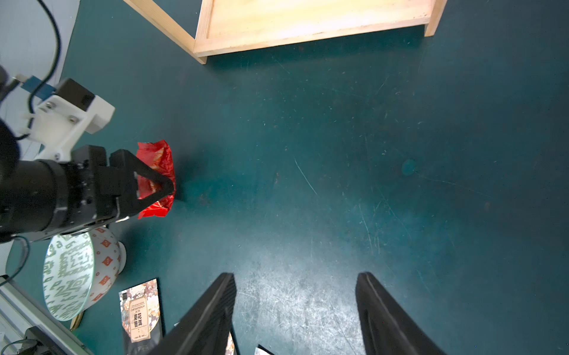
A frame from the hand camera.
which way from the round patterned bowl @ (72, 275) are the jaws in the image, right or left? right
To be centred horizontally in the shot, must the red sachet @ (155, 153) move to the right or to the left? right
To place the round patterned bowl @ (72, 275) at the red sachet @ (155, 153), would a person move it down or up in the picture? up
